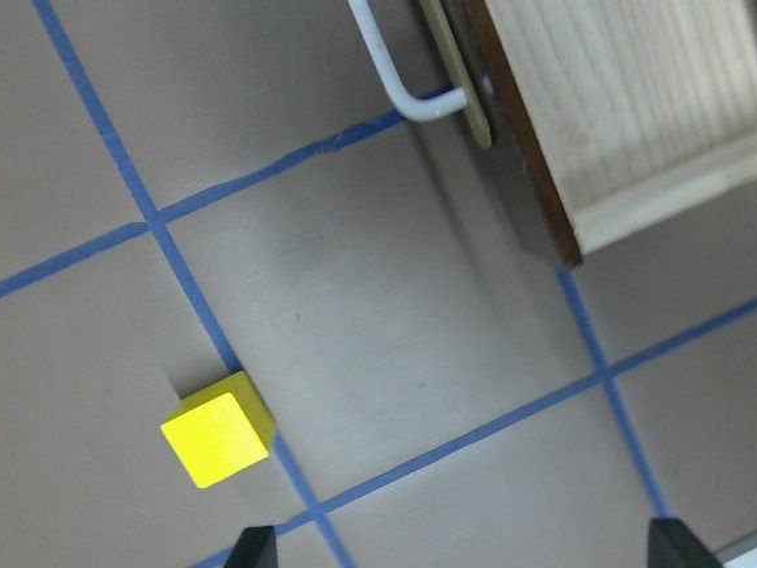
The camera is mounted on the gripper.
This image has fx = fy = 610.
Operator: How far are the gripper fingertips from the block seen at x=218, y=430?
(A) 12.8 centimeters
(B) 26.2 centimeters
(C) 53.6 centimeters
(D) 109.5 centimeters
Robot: B
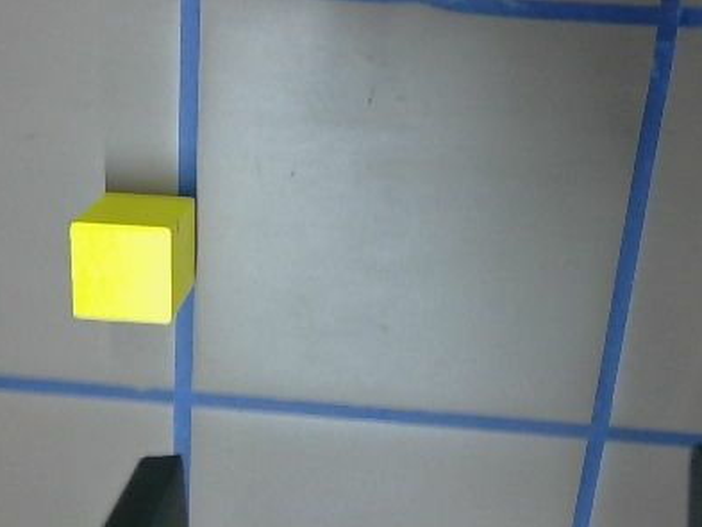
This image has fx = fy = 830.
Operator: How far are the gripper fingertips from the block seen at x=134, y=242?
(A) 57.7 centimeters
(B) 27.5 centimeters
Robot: B
